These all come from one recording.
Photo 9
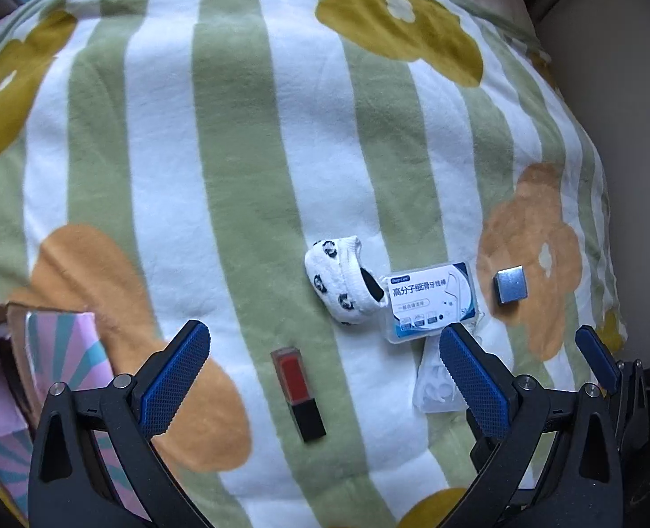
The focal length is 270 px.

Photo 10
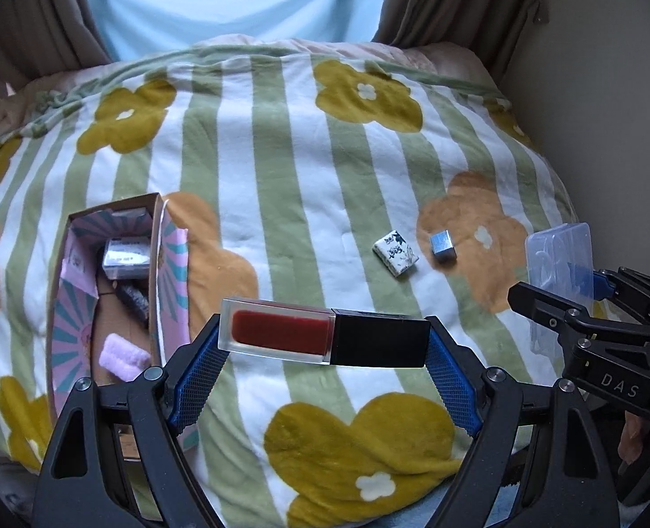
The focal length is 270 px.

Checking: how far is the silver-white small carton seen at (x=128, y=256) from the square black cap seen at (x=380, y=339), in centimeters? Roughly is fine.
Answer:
38 centimeters
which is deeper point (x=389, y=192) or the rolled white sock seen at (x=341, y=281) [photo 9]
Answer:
point (x=389, y=192)
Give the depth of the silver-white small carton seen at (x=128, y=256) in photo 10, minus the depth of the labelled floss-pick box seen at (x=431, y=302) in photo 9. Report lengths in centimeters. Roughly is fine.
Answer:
10 centimeters
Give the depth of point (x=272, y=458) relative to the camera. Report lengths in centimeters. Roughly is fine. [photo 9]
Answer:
21 centimeters
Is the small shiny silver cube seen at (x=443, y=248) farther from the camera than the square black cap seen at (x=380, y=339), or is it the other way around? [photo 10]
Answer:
the small shiny silver cube
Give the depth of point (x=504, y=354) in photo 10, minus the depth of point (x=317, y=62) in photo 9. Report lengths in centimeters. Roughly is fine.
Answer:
13 centimeters
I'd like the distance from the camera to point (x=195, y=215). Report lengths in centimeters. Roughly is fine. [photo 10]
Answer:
42 centimeters
